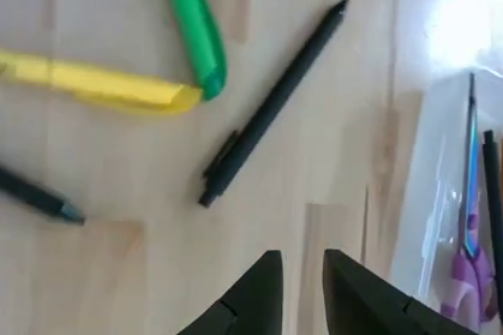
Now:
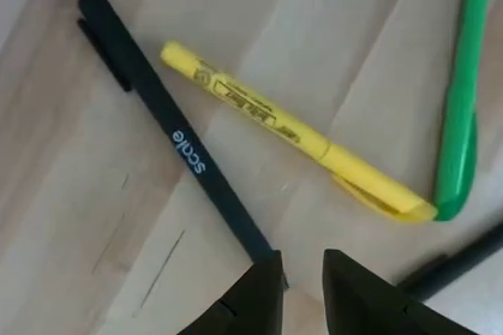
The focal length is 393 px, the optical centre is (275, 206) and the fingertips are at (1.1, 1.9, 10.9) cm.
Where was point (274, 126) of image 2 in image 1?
out of view
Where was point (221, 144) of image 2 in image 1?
out of view
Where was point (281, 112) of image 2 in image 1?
out of view
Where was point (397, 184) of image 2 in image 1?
[150, 78]
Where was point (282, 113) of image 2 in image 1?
out of view
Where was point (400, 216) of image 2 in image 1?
[169, 109]
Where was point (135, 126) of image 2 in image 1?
out of view
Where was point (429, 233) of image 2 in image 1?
[209, 114]
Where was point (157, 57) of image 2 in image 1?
out of view
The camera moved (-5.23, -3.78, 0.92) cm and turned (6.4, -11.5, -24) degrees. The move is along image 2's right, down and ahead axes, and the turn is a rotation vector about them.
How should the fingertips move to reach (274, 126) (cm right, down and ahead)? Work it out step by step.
Same point in image 1: out of view, so can't triangulate
Estimated depth ≈ 15.8 cm
Right of the camera = (x - centre x) * depth / focal length = (274 - 275) * 15.8 / 393 = 0.0 cm
Down from the camera = (y - centre y) * depth / focal length = (126 - 206) * 15.8 / 393 = -3.2 cm
From the fingertips = (right, down, depth) - fingertips = (0.0, -3.2, 15.8) - (1.1, 1.9, 10.9) = (-1.1, -5.1, 4.9) cm
Between the fingers? no
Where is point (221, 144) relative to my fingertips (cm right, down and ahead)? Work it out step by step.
Same point in image 1: out of view, so can't triangulate
Estimated depth ≈ 16.2 cm
Right of the camera = (x - centre x) * depth / focal length = (221 - 275) * 16.2 / 393 = -2.2 cm
Down from the camera = (y - centre y) * depth / focal length = (144 - 206) * 16.2 / 393 = -2.6 cm
From the fingertips = (right, down, depth) - fingertips = (-2.2, -2.6, 16.2) - (1.1, 1.9, 10.9) = (-3.3, -4.5, 5.3) cm
Between the fingers? no
